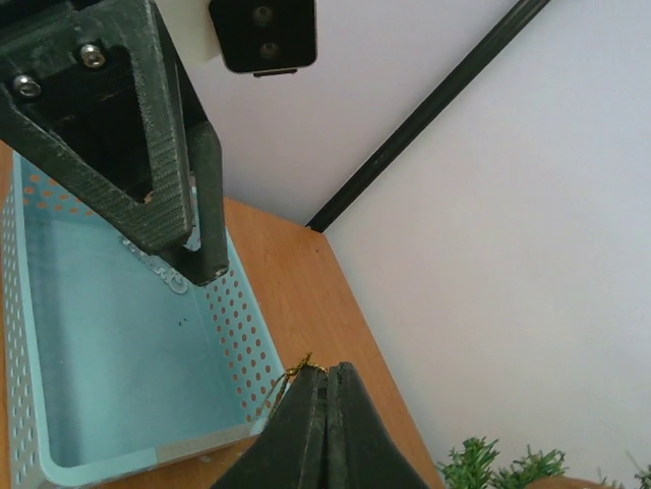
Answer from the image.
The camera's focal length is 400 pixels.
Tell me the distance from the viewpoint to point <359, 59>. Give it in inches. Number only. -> 26.2
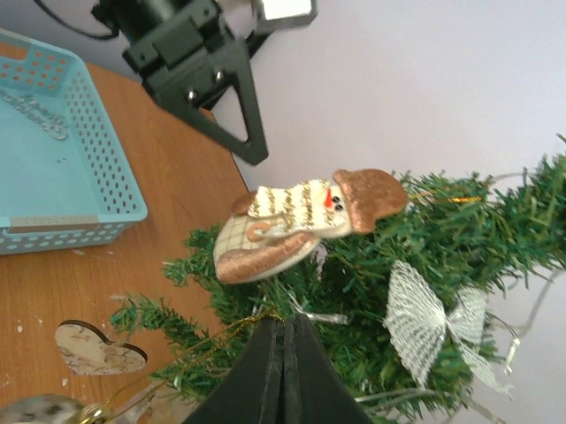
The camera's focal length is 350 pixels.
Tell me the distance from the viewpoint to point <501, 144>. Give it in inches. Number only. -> 19.7
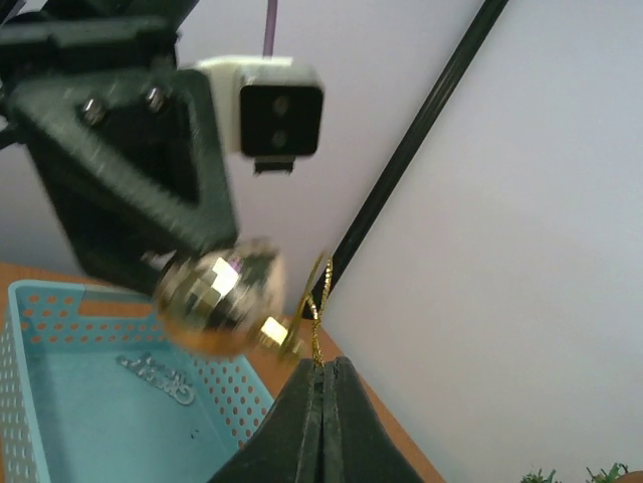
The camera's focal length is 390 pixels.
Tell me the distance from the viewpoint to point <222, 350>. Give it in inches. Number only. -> 4.4
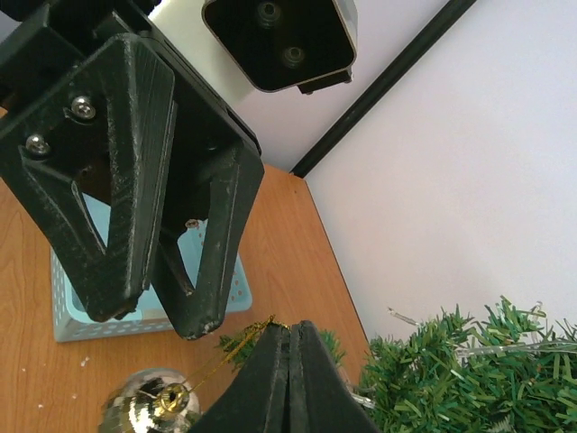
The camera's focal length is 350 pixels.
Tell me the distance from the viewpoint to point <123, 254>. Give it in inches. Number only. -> 3.5
